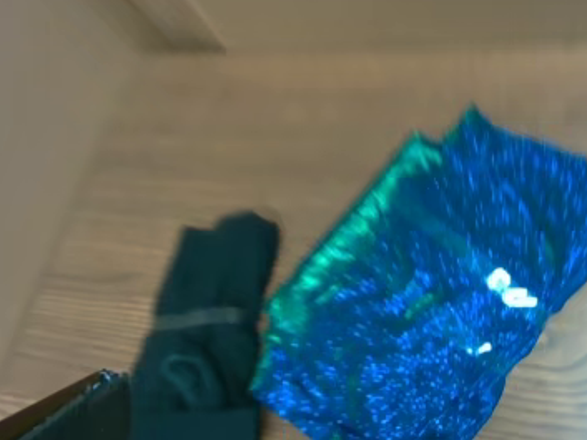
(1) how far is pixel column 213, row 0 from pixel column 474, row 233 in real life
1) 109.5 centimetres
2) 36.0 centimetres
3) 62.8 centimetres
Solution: 2) 36.0 centimetres
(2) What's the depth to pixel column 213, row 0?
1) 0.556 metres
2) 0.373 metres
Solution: 1) 0.556 metres
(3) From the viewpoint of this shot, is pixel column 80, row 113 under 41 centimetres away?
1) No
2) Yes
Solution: 1) No
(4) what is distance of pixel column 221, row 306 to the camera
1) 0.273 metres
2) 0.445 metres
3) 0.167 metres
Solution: 2) 0.445 metres
